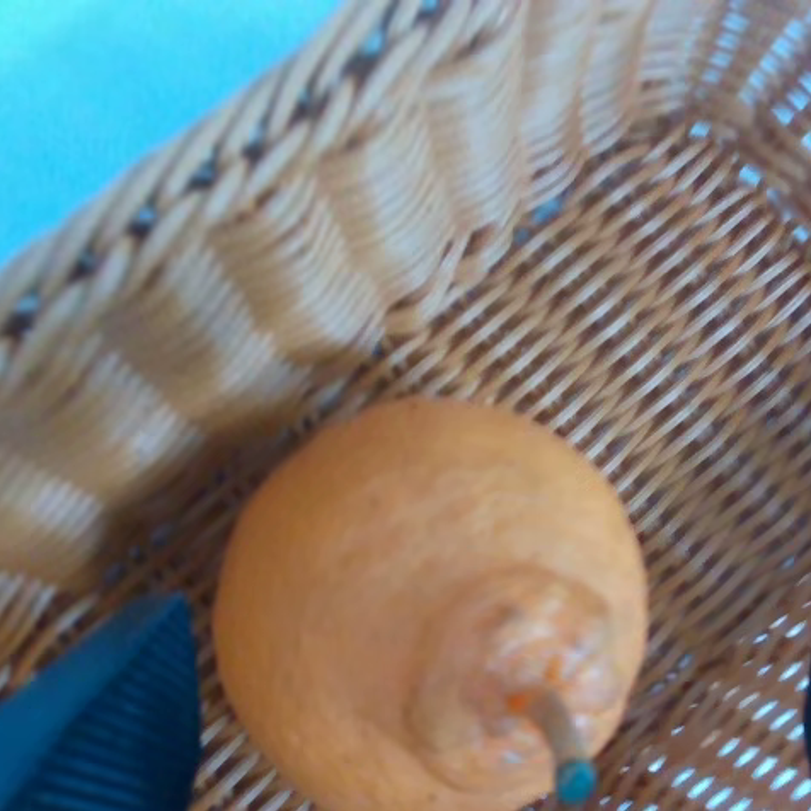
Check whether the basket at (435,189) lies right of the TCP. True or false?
false
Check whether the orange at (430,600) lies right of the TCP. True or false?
false
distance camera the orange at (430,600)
6.4 inches
